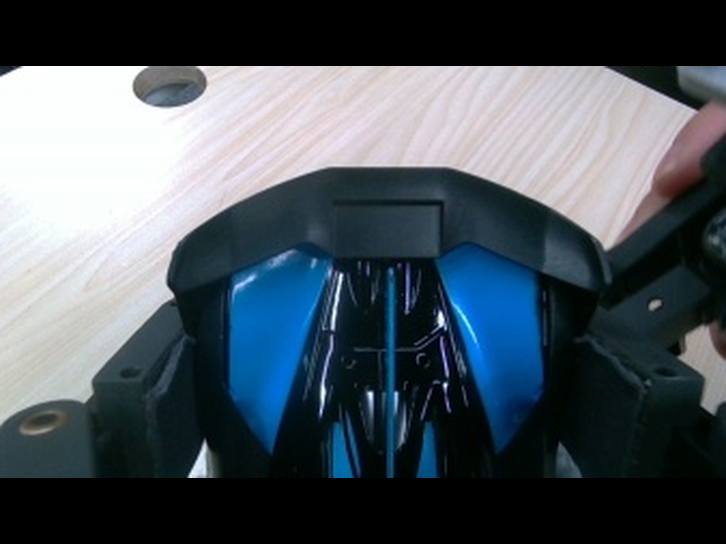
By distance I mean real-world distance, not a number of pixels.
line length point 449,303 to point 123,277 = 21 cm
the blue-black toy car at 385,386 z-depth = 8 cm
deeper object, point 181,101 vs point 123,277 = point 181,101
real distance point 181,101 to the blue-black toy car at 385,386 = 30 cm
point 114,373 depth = 7 cm
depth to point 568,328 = 8 cm
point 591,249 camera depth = 8 cm
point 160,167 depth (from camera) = 28 cm
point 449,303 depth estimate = 8 cm
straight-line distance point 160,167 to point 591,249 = 26 cm
